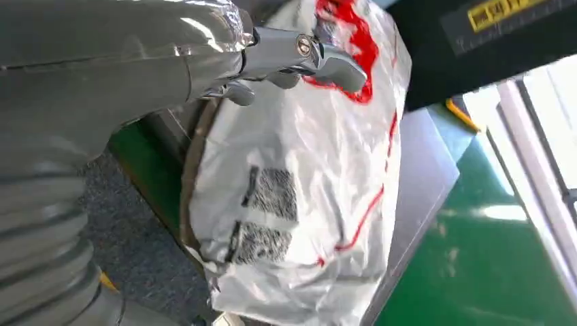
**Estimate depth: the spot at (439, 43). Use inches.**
14.5

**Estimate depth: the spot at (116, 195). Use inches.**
34.2

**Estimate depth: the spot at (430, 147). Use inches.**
18.2

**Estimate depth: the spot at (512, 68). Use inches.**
13.0

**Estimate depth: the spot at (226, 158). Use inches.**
9.3

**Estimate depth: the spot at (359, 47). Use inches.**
11.4

